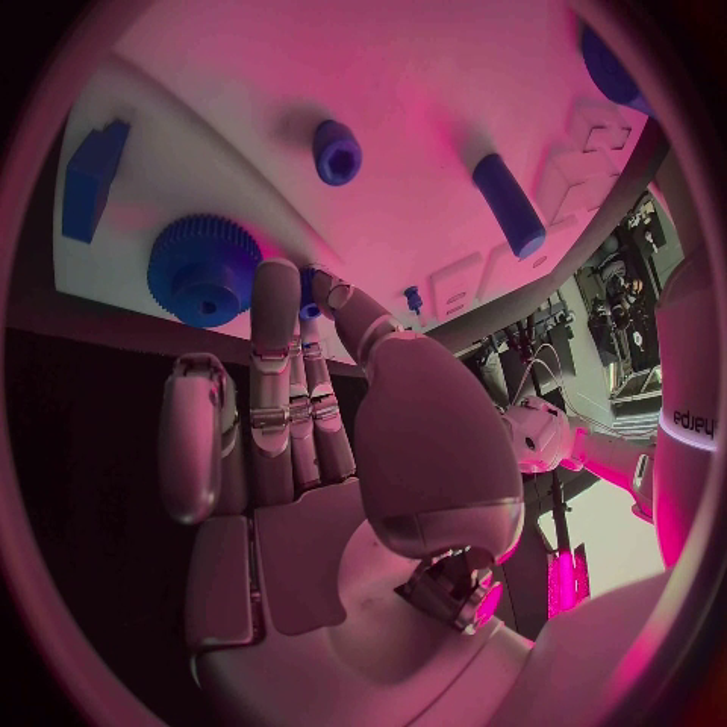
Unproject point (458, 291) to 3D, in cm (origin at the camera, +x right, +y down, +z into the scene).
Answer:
(10.7, -6.1, 19.7)

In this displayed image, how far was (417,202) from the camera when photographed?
8.2 cm

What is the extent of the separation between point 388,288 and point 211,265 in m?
0.133

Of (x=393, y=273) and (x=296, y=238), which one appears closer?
(x=296, y=238)

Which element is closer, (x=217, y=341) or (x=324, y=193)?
(x=324, y=193)

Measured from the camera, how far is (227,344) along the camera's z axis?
17.8 cm

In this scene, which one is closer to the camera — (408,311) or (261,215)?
(261,215)

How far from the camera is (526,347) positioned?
677 mm

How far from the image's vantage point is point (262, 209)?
0.073 m

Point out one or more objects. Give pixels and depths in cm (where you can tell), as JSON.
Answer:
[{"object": "blue gear", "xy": [205, 268], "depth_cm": 6.9}, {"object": "blue block", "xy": [96, 180]}, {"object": "board", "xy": [424, 93]}, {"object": "small blue cylinder", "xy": [336, 153], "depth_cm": 4.3}, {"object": "blue peg", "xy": [509, 205], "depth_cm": 5.9}]

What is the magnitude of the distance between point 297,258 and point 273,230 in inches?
0.93

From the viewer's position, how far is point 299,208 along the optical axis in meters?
0.069

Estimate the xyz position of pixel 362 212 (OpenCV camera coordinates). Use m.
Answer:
(0.002, -0.053, 0.081)

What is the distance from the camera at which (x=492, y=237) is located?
0.135 m

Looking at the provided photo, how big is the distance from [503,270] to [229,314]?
0.815 ft

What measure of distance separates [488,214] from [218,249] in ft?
0.519

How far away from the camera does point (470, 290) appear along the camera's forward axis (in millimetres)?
203

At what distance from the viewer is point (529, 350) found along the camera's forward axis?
66.2 cm
